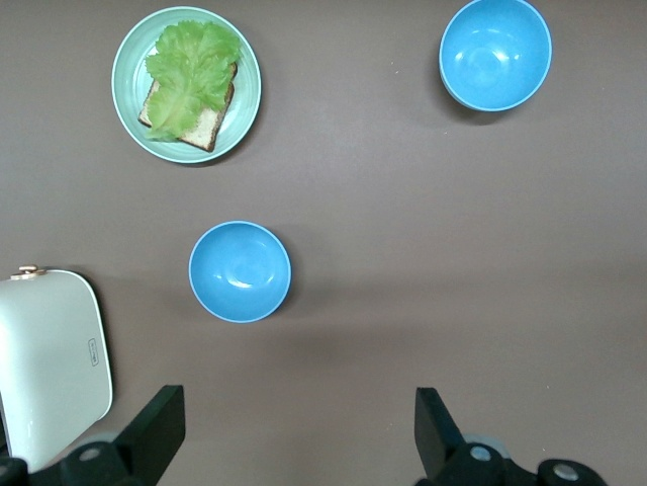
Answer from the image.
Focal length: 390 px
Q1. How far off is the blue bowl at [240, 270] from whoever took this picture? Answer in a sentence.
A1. It's roughly 55.0 cm from the lens.

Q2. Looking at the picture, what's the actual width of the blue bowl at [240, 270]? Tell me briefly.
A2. Approximately 13.5 cm.

